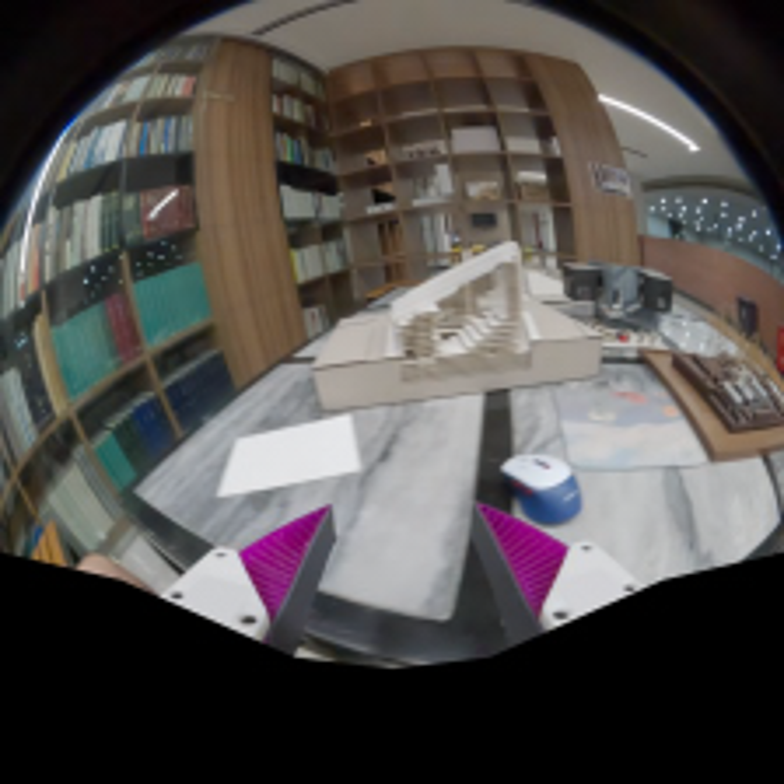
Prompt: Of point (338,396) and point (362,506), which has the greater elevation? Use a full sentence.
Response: Of point (338,396) and point (362,506), point (338,396) is higher.

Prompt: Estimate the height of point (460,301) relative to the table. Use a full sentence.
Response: Relative to the table, the height of point (460,301) is 14.7 cm.

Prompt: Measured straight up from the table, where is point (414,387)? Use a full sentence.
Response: Measured up from the table, point (414,387) is at 3.0 cm.

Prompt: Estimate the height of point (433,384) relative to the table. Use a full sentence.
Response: Point (433,384) is 3.2 cm above the table.

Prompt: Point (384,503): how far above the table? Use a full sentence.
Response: Relative to the table, the height of point (384,503) is 0.0 cm.

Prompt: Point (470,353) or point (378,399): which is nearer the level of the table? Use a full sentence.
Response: Of point (470,353) and point (378,399), point (378,399) is lower.

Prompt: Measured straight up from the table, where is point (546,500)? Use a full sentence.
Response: Point (546,500) is 2.5 cm above the table.

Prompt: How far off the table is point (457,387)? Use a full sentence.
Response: Relative to the table, the height of point (457,387) is 1.9 cm.

